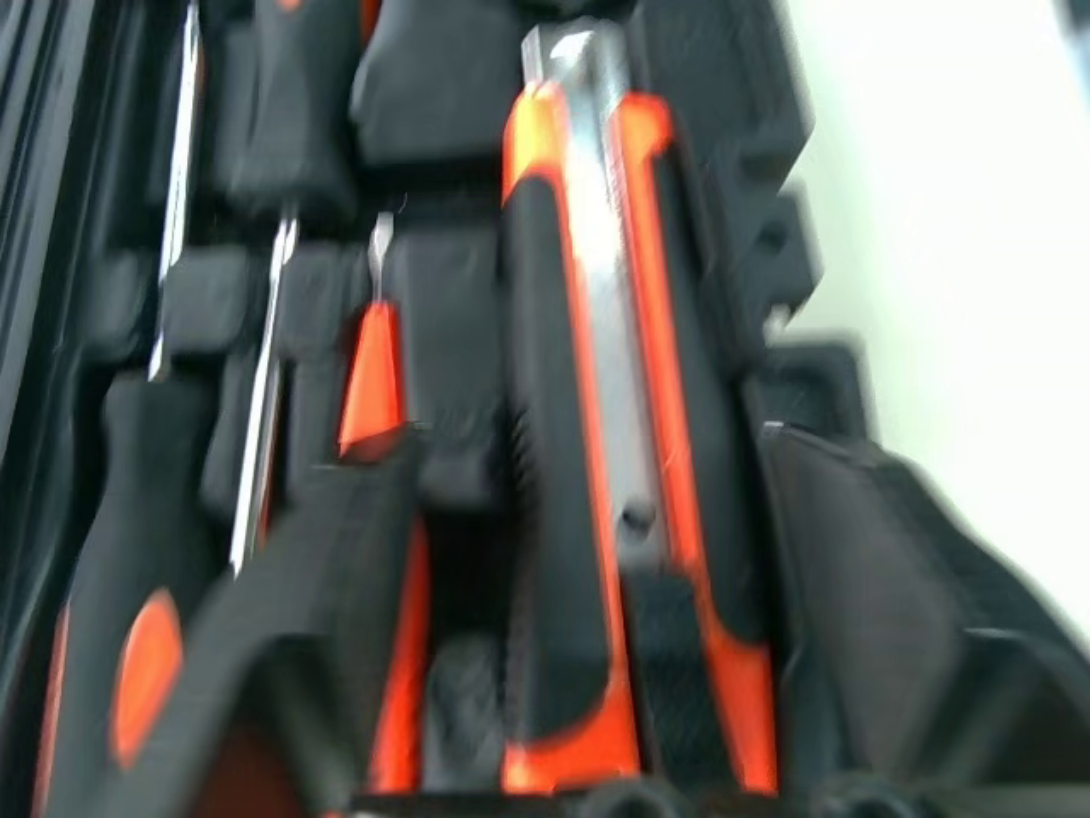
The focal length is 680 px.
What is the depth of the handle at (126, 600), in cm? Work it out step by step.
Actual span ≈ 1.9 cm
Opposite edges: (72, 589), (190, 615)
Apparent span = √((190 − 72)² + (615 − 589)²) = 121 px
Depth = focal length × actual span / apparent span = 680 × 1.9 / 121 = 10.7 cm
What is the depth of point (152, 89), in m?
0.143
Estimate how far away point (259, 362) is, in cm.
11.8
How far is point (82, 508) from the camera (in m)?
0.114
